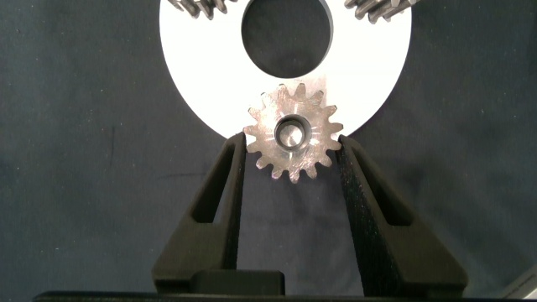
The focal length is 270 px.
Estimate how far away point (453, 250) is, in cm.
19.5
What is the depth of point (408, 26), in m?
0.152
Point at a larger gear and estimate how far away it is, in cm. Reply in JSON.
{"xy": [294, 129], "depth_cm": 11.3}
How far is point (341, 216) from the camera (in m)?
0.185
